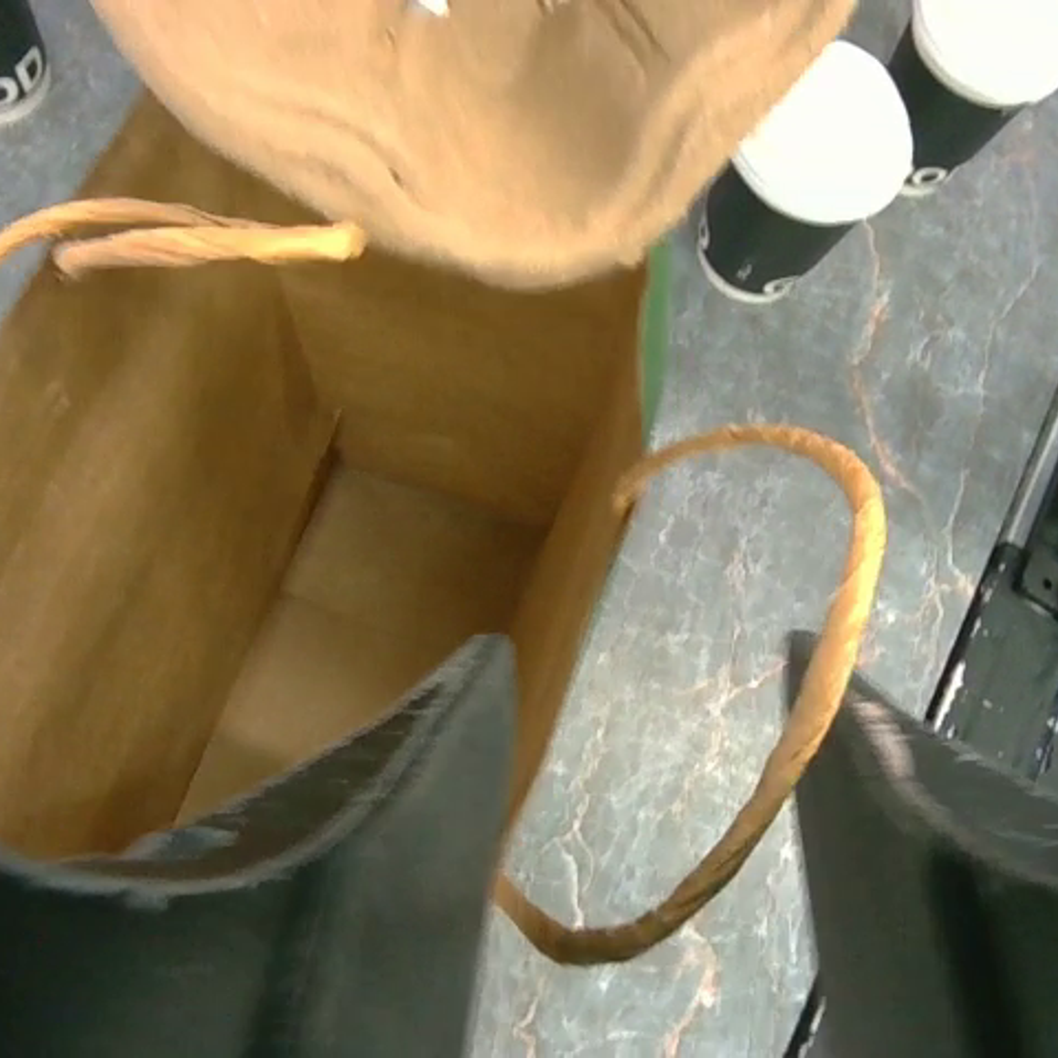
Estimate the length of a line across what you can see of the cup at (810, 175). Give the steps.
Physical size: about 13.1 cm
Edge pixels: (714, 282), (894, 85)
Size in pixels = sqrt((894 - 714)^2 + (282 - 85)^2) = 267 px
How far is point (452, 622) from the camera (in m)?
0.440
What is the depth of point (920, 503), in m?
0.522
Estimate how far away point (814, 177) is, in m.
0.423
